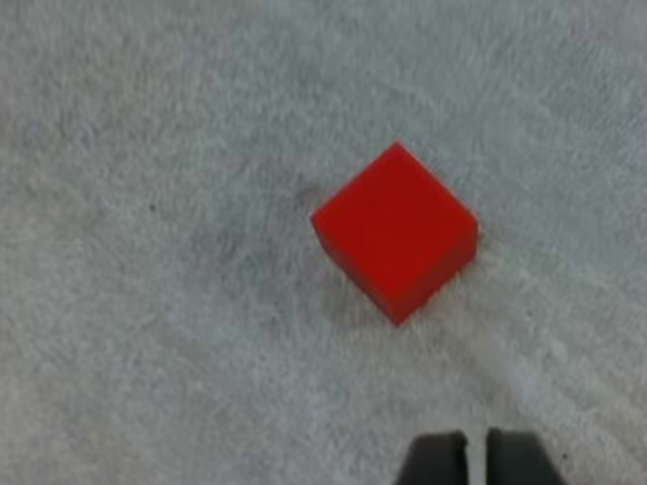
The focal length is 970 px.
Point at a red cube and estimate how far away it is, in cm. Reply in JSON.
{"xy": [395, 229], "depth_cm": 28.2}
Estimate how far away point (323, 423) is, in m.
0.303
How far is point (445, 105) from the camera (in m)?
0.337
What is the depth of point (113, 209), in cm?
32.8
